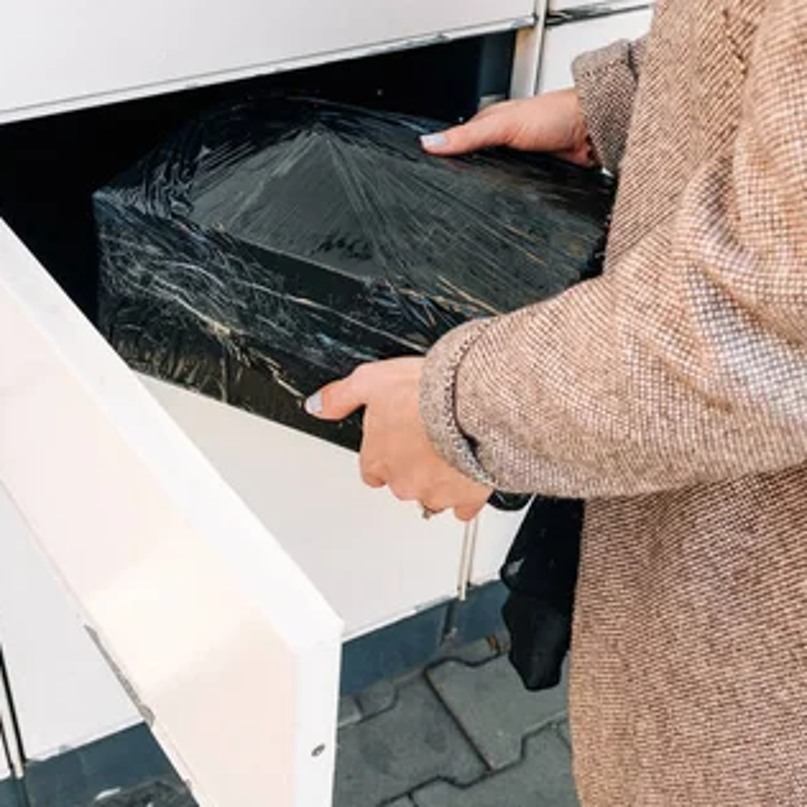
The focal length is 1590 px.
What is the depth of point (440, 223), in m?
1.038
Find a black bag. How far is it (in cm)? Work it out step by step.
Position in the image: (325, 251)
Opposite edges: (100, 271), (601, 231)
Apparent size = sqrt((601 - 100)^2 + (271 - 231)^2) = 503 px
True size: about 33.0 cm
Depth = focal length * true size / apparent size = 1590 * 33.0 / 503 = 104.3 cm
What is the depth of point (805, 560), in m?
0.829
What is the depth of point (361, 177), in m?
1.062
